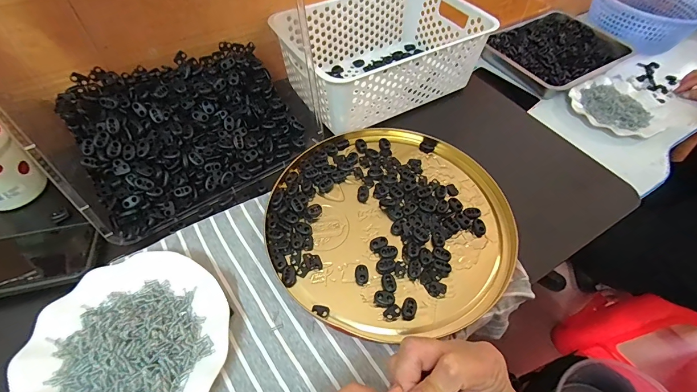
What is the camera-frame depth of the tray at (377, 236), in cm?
43.2
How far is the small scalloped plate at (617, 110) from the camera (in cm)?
72.2
